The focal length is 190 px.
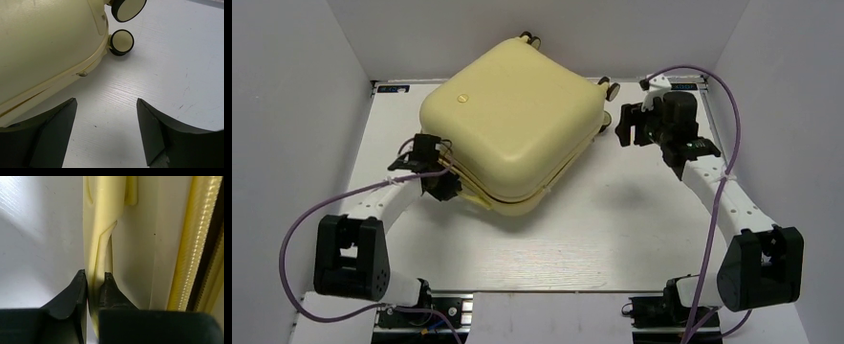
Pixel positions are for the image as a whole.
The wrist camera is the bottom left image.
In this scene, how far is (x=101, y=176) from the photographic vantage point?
96 millimetres

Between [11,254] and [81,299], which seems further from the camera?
[11,254]

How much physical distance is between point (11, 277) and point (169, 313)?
164 mm

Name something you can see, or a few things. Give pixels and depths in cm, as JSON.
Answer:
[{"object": "yellow zipper", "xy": [195, 233], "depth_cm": 8.5}]

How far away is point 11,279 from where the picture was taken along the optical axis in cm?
16.6

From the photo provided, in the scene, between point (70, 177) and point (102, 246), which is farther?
point (70, 177)

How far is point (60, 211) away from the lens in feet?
0.515

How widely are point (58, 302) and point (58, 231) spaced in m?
0.094

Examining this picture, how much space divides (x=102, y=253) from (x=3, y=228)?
84mm

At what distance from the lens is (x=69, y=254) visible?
0.184 meters

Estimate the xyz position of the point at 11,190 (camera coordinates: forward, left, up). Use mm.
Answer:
(131, 71, 49)

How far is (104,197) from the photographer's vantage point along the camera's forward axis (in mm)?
101

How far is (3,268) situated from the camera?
0.514 ft

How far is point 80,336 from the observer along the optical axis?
2.94 inches

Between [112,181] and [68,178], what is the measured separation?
0.063 metres

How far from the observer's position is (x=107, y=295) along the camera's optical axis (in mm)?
96

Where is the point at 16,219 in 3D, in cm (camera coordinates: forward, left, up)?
(14.2, 7.3, 3.1)

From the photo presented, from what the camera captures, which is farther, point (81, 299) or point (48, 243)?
point (48, 243)
